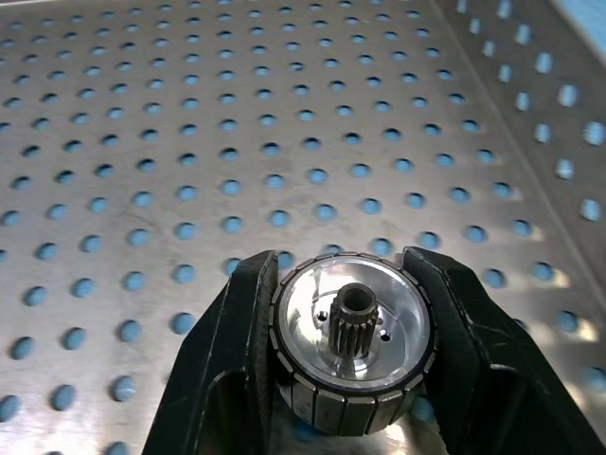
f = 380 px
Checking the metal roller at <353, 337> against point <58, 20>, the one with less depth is the metal roller at <353, 337>.
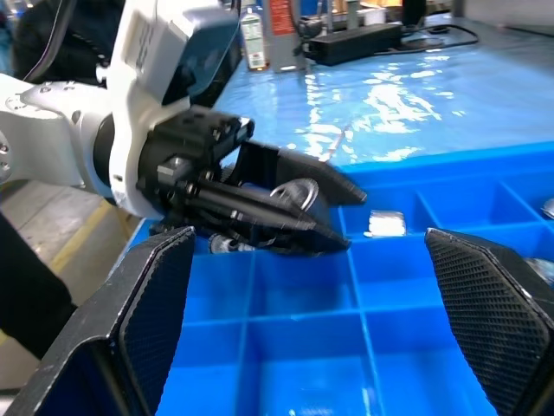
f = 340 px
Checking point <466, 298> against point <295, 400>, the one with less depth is point <466, 298>.
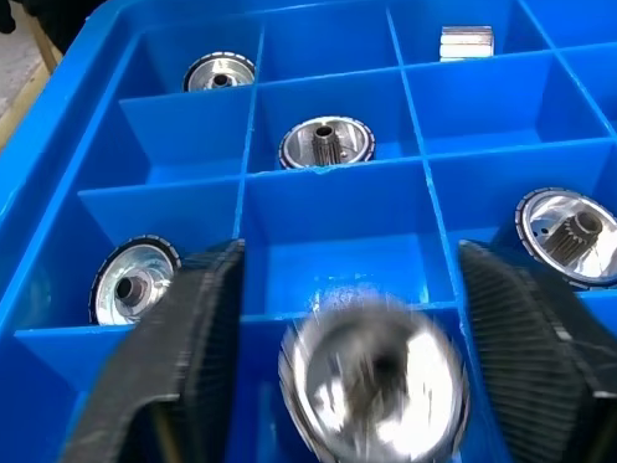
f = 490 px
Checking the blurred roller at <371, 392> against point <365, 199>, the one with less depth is the blurred roller at <371, 392>.
